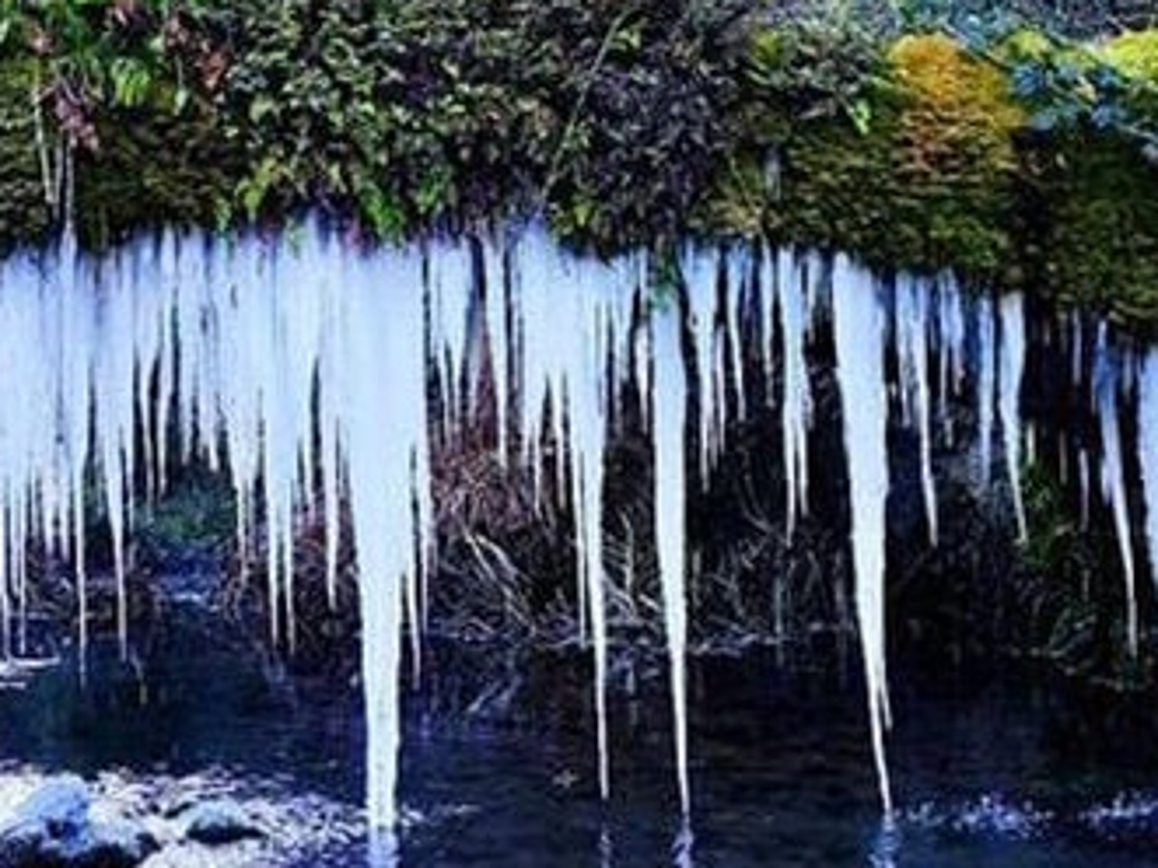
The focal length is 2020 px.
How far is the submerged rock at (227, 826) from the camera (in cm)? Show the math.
Edges: (180, 837), (262, 828)
Physical size ≈ 38.5 cm
Size in pixels = √((262 - 180)² + (837 - 828)²) = 82 px
Distance = focal length · physical size / size in pixels = 2020 · 38.5 / 82 = 948.4 cm
